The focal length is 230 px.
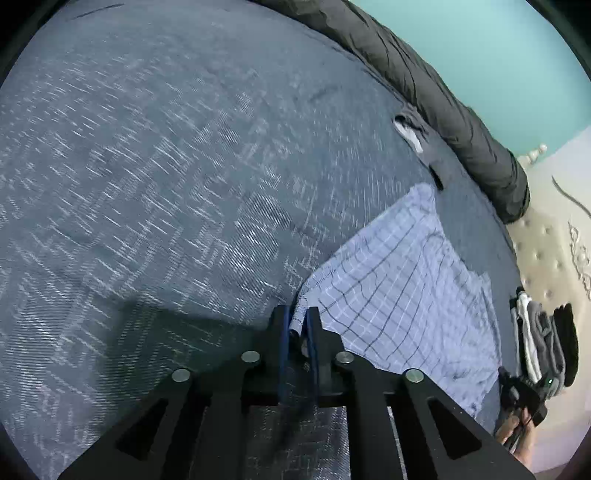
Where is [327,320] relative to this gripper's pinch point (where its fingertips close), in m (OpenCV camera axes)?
(0.018, 0.006, 0.001)

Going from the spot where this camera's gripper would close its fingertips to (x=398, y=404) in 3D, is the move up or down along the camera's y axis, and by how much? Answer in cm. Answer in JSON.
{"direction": "down", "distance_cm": 1.9}

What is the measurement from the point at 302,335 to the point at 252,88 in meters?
0.210

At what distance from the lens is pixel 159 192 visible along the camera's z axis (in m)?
0.103

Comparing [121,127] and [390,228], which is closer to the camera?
[121,127]

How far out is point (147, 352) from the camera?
0.077 m

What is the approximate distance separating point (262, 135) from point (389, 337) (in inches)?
7.05

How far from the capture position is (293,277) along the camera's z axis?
0.133 m

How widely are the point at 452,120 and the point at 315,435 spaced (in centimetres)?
99.0

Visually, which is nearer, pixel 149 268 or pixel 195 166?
pixel 149 268

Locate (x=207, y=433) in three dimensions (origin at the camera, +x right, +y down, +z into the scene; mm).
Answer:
(-23, 47, 42)

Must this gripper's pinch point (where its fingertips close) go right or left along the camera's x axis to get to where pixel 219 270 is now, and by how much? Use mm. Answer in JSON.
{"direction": "left", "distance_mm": 39}

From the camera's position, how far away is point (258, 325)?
11.2 centimetres

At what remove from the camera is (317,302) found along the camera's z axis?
0.133m

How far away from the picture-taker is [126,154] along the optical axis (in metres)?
0.095

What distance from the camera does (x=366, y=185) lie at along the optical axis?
204mm

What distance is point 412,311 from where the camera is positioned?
17.5 centimetres

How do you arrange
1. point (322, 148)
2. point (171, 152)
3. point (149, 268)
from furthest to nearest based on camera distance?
point (322, 148) > point (171, 152) > point (149, 268)

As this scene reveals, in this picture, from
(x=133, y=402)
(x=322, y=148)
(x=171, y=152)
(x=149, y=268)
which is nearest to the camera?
(x=133, y=402)

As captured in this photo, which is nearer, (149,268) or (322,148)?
(149,268)

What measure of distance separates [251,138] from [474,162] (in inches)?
39.07

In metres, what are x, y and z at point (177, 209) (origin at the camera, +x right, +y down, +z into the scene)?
(-0.063, -0.022, 0.108)

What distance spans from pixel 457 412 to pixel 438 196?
15.40 inches

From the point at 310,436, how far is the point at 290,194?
0.493 ft

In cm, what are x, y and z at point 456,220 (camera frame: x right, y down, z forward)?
(30.8, -6.3, 36.4)

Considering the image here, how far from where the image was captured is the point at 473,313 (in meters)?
0.252

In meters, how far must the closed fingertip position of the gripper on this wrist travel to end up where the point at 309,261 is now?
0.032
